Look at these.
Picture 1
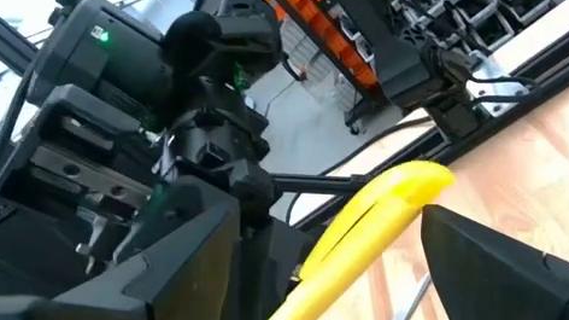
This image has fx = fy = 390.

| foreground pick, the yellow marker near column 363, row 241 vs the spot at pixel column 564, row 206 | the yellow marker near column 363, row 241 |
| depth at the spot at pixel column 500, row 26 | 72.7 inches |
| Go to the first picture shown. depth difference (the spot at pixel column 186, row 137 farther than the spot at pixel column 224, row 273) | 4.1 inches |
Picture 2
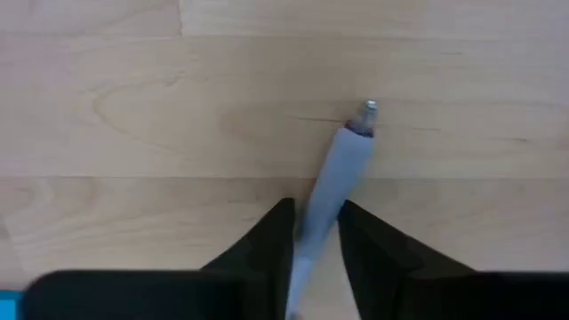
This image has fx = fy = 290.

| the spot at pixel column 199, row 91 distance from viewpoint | 3.2 inches |
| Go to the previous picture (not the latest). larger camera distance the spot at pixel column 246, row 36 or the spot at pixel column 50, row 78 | the spot at pixel column 246, row 36 |
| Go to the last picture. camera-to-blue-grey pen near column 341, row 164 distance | 3.4 inches |
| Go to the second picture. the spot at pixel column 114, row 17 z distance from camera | 2.9 inches |
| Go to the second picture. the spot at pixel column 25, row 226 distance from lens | 3.7 inches |
